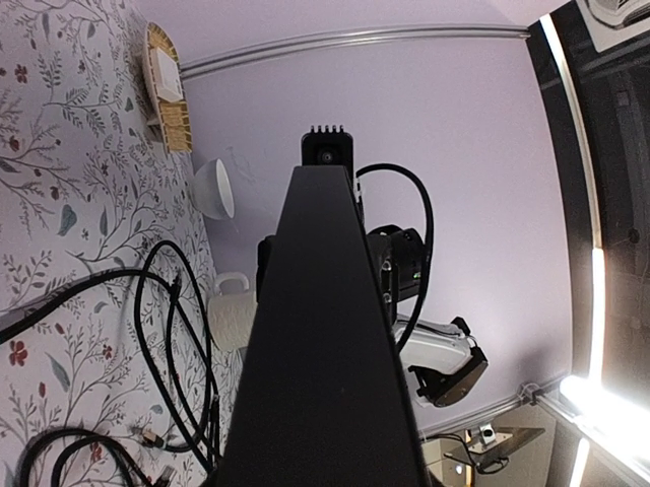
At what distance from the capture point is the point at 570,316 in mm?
845

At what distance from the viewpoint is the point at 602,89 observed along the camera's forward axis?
5.081 ft

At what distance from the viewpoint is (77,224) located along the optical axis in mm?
244

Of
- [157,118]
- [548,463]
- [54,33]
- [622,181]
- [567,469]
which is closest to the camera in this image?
[54,33]

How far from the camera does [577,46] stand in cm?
162.1

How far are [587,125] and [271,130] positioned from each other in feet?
6.978

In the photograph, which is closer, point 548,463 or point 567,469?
point 567,469

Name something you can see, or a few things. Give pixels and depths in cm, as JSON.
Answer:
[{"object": "white bowl", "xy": [215, 188], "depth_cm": 59.1}]

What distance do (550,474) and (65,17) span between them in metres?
4.073

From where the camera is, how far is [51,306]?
186mm

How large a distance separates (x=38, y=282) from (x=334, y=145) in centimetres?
23.0

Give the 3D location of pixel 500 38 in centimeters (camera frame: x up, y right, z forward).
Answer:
(56.1, 49.7, 76.8)

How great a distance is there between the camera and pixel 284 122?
743 mm

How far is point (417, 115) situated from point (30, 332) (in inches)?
32.09

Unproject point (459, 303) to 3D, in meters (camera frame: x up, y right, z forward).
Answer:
(-0.163, 0.344, 0.811)

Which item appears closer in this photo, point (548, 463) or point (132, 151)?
point (132, 151)

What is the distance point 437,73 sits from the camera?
76.4 centimetres

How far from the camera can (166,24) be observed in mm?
504
